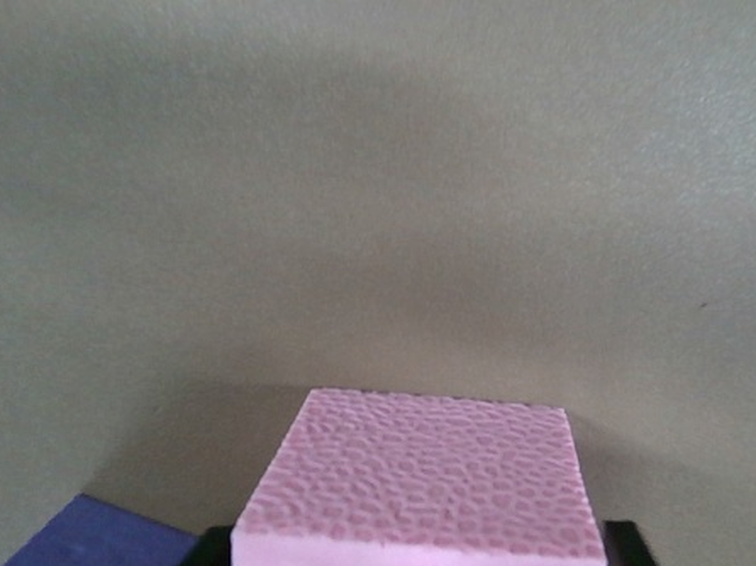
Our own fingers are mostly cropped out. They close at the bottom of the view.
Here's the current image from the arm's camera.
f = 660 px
Measured at the fingertips, my distance to the pink block is 6.0 cm.
